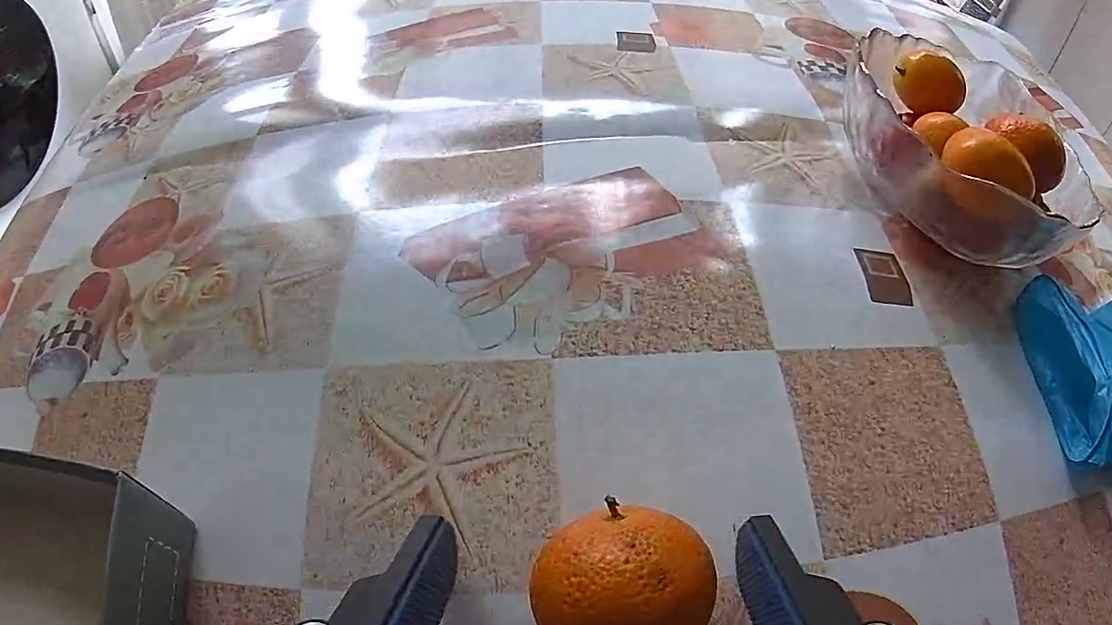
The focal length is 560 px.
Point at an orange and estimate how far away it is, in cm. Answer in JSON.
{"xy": [622, 585], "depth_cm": 9.6}
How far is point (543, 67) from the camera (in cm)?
23.5
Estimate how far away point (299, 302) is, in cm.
16.2
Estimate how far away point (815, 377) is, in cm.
16.0
